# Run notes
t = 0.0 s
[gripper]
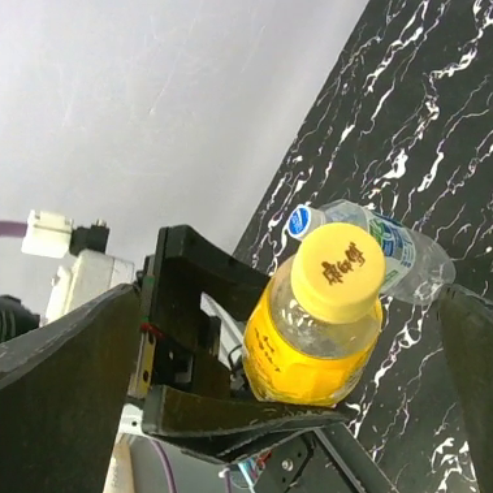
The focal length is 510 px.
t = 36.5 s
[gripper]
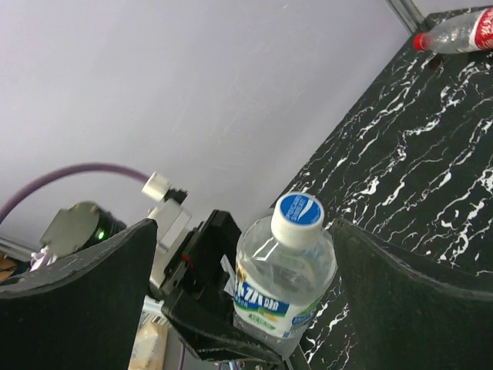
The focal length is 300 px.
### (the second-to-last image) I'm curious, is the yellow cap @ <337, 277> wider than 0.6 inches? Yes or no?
yes

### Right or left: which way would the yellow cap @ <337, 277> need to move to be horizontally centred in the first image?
left

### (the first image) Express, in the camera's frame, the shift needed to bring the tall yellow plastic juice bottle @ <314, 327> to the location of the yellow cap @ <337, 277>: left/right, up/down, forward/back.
0.3 inches to the right / 0.8 inches up / 1.0 inches back

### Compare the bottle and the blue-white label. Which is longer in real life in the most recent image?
the bottle

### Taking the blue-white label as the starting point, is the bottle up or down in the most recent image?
down

